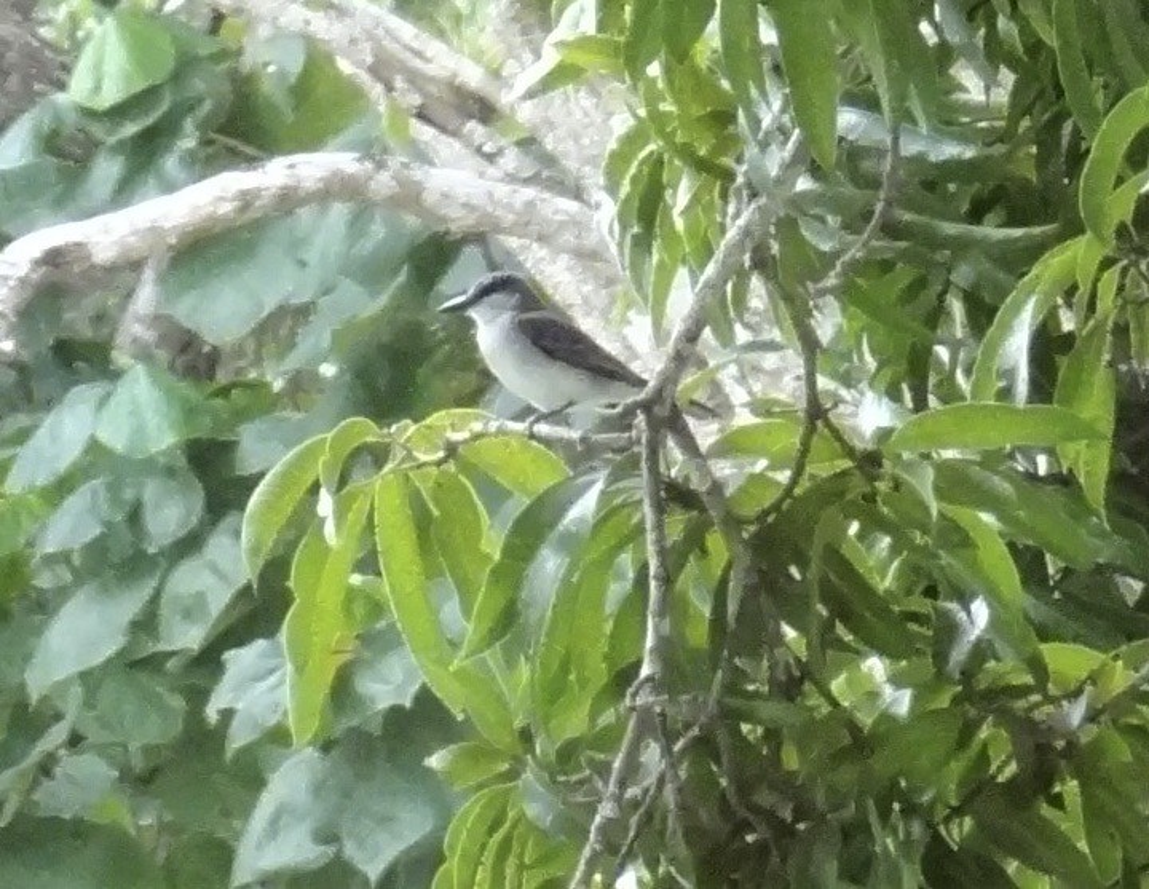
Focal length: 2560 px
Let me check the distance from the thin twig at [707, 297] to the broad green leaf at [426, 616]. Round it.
A straight line from the thin twig at [707, 297] to the broad green leaf at [426, 616] would be 0.3m long.

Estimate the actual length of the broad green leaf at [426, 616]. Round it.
A ruler laid along the broad green leaf at [426, 616] would read about 0.2m.

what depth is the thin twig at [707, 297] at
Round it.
In this image, the depth of the thin twig at [707, 297] is roughly 1.7m.

